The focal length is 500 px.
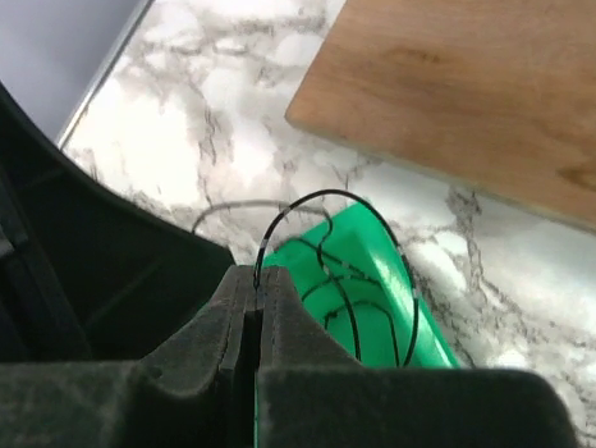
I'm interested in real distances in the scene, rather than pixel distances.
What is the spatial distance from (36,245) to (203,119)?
239 mm

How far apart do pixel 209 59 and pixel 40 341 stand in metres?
0.283

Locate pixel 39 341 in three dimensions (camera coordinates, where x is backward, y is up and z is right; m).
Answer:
(-0.114, -0.027, -0.060)

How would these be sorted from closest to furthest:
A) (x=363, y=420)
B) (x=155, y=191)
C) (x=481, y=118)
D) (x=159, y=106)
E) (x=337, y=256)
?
1. (x=363, y=420)
2. (x=337, y=256)
3. (x=481, y=118)
4. (x=155, y=191)
5. (x=159, y=106)

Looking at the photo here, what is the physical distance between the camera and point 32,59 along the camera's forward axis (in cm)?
40.5

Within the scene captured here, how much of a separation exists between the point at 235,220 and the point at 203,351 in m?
0.224

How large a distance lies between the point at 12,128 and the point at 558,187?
21.6 cm

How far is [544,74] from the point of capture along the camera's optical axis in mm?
244

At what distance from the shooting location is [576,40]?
0.794 ft

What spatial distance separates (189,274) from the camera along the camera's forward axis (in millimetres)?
174

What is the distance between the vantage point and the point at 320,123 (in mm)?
287

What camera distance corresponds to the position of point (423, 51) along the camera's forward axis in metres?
0.274

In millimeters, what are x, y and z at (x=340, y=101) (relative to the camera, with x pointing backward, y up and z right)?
(-286, 70, 24)

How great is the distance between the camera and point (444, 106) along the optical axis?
0.260 m

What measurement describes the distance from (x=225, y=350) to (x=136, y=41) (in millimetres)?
374

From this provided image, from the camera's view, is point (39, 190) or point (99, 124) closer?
point (39, 190)

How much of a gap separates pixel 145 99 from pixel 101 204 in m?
0.251

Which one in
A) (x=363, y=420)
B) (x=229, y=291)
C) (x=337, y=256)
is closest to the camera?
(x=363, y=420)

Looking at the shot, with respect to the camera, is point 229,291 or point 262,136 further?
point 262,136

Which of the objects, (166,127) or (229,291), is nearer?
(229,291)

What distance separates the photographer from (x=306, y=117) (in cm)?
29.2

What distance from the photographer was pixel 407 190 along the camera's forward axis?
0.269 metres

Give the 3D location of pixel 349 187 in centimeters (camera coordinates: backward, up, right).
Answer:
(-28.2, 2.1, 2.9)
